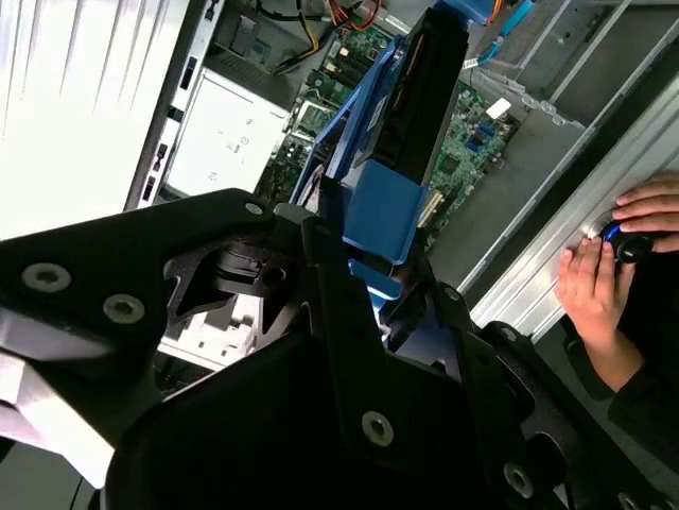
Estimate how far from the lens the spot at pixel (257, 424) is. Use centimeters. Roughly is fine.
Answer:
Looks like 6 cm.
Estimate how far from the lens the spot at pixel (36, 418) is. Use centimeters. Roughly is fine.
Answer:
Looks like 7 cm.
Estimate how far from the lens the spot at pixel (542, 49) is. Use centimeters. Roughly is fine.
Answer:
Looks like 48 cm.
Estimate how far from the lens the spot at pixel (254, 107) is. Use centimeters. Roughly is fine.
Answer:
Looks like 36 cm.
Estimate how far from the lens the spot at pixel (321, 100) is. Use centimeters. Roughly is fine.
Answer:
Looks like 48 cm.
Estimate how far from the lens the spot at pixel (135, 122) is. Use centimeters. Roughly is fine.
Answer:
Looks like 35 cm.
